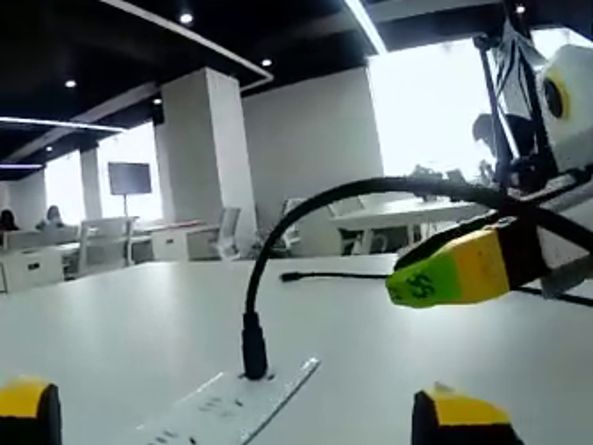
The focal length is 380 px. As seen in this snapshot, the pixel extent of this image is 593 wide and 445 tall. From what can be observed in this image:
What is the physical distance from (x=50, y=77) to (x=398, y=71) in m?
4.354

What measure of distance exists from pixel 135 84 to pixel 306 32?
2409 millimetres

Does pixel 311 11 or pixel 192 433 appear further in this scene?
pixel 311 11

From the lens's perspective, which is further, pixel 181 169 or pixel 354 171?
pixel 354 171

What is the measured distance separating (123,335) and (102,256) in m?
2.220

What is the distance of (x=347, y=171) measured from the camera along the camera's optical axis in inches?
197.11

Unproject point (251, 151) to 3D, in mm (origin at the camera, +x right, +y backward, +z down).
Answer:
(-676, -5642, -1081)

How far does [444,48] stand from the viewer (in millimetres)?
4082

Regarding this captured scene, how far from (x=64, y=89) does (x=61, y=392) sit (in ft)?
16.854

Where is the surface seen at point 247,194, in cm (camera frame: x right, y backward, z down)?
(-59.9, -461.9, -35.1)

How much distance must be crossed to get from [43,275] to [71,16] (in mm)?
2460

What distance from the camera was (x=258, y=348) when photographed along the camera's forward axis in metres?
0.240

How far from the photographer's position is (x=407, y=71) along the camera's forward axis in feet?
14.316

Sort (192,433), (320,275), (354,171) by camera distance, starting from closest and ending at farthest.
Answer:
(192,433) < (320,275) < (354,171)

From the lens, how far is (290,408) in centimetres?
20.2

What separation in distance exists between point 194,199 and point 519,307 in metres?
4.286

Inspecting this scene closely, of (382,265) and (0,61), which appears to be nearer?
(382,265)

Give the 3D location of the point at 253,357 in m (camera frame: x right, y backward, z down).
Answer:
(-0.027, -0.239, 0.090)

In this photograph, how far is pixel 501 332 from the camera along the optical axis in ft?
0.850

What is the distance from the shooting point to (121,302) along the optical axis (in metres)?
0.508

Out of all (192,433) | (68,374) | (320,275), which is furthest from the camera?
(320,275)

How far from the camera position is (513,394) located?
17.1cm

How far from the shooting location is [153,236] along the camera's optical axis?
271.0 cm
